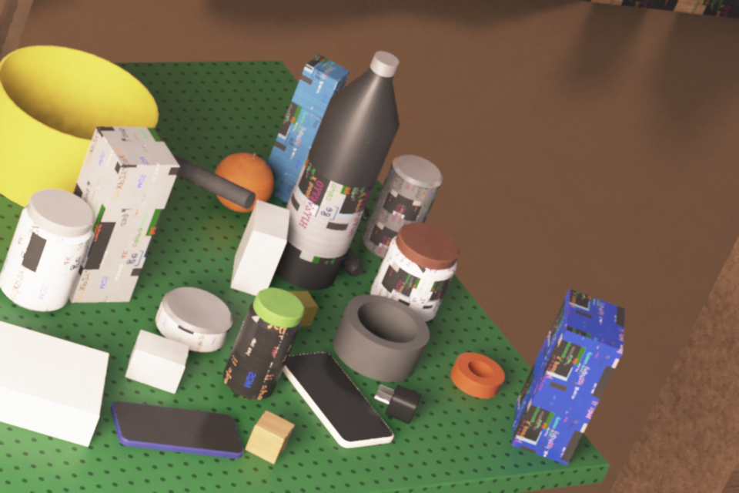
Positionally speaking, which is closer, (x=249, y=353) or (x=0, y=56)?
(x=249, y=353)

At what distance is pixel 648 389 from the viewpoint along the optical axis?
5.434m

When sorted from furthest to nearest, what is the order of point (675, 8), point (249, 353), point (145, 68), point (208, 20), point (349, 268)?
point (675, 8) → point (208, 20) → point (145, 68) → point (349, 268) → point (249, 353)

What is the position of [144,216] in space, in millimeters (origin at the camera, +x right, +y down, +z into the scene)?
(-255, -34, 3459)

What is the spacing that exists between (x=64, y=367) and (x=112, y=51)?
248.3cm

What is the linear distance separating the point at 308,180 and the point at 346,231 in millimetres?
80

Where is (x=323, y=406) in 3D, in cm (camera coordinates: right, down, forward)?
(-5.2, 18.3, 348.7)

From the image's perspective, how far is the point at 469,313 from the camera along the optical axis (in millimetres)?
3766

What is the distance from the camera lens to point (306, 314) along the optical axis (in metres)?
3.608

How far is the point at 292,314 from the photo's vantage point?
134.10 inches

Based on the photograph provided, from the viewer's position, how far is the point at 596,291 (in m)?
5.644

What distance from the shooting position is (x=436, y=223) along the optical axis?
18.525ft

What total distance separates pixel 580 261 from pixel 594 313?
2187mm

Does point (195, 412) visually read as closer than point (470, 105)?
Yes

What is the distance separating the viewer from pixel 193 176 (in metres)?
3.568

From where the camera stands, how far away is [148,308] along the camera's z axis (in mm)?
3540

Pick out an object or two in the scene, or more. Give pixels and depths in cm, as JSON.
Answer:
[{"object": "box", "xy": [260, 248], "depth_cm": 360.0}]

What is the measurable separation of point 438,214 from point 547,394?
7.093 feet
